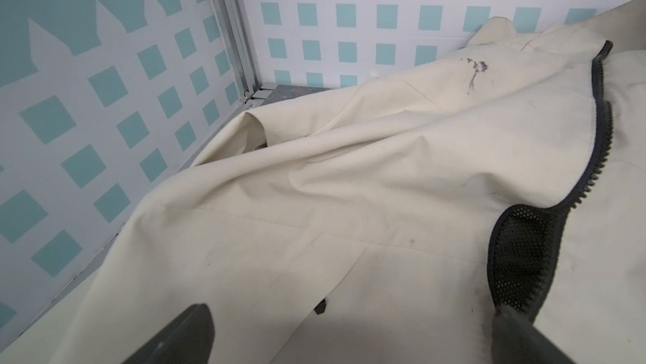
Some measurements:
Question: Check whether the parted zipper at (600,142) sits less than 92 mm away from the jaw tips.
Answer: no

